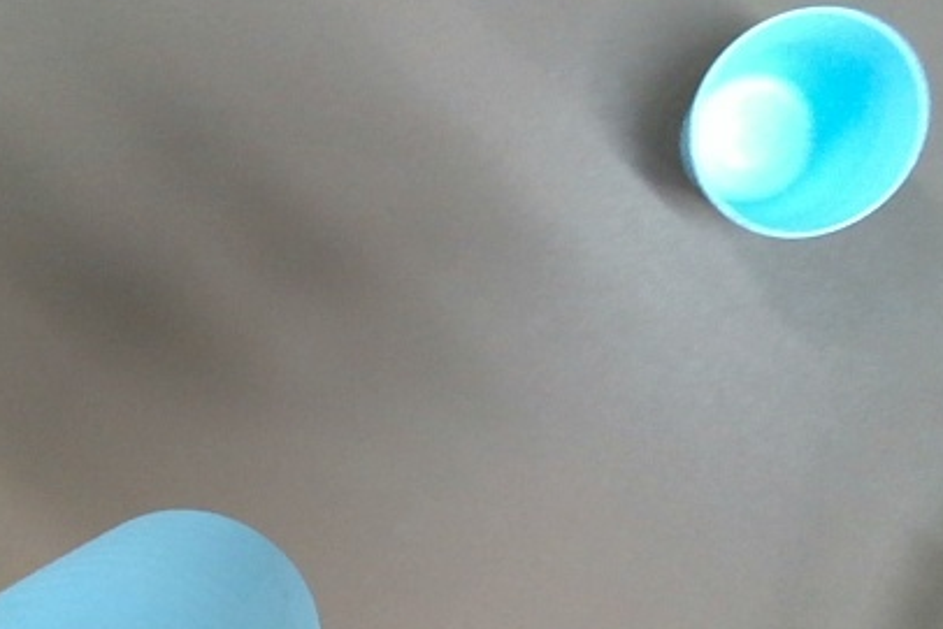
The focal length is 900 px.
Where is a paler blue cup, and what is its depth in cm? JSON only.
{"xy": [807, 124], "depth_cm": 38.0}
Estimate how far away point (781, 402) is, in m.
0.414
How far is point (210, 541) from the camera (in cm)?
16.9
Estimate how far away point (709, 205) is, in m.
0.399
